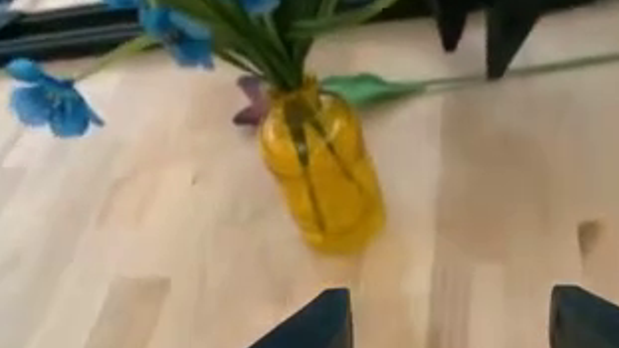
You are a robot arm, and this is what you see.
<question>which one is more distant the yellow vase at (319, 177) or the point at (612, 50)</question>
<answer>the point at (612, 50)</answer>
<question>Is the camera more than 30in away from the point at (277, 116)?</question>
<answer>nope</answer>
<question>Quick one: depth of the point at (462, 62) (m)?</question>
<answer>~0.545m</answer>
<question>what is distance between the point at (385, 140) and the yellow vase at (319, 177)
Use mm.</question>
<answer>~131mm</answer>
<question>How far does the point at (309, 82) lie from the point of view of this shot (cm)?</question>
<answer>~37.5cm</answer>
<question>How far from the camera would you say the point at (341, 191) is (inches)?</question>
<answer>~15.9in</answer>
